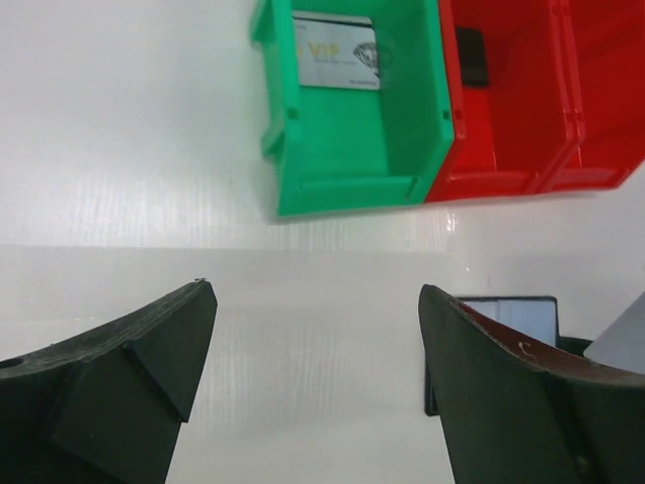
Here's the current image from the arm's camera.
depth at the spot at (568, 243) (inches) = 16
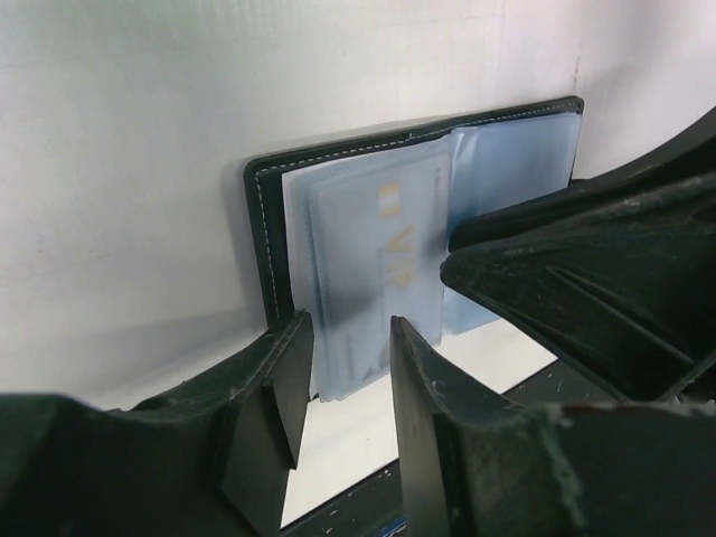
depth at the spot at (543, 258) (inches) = 6
